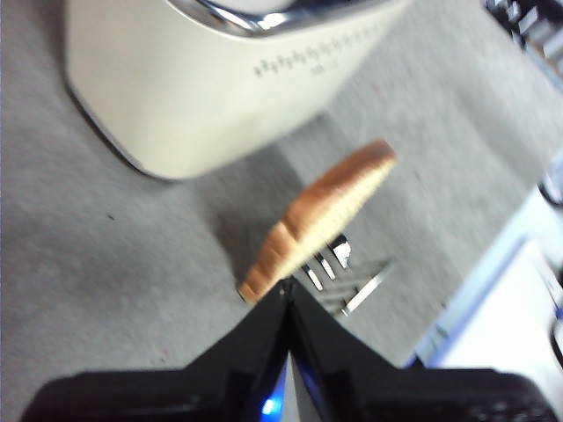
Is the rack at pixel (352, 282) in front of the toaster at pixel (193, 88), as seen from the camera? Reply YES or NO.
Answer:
NO
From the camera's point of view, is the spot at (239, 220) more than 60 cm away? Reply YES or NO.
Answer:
NO
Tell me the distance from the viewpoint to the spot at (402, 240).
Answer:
43.2 cm
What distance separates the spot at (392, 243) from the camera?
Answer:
42.5 cm
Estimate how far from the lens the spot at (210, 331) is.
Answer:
30.4 cm
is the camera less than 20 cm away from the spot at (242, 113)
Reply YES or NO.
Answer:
NO
